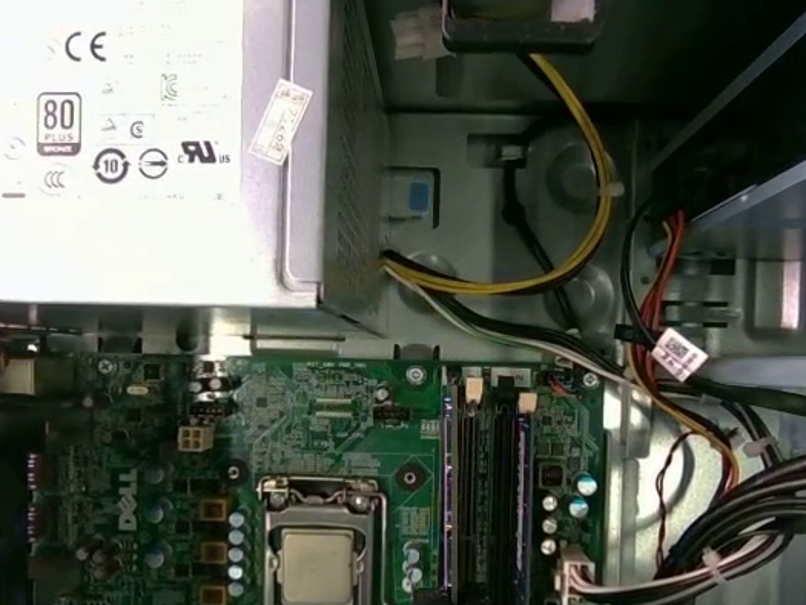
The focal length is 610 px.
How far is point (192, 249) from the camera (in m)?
0.115
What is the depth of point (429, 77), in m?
0.227
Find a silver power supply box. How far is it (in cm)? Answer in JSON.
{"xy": [134, 152], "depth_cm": 11.5}
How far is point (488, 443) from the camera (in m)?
0.249
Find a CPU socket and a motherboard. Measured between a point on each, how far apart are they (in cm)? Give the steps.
CPU socket: pixel (321, 536), depth ≈ 25.1 cm
Motherboard: pixel (251, 513), depth ≈ 25.7 cm
Offset in the image plane ≈ 3.2 cm
Depth offset = 25.7 − 25.1 = 0.6 cm
Straight-line distance = √(offset in the image plane² + depth offset²) = √(3.2² + 0.6²) = 3.3 cm
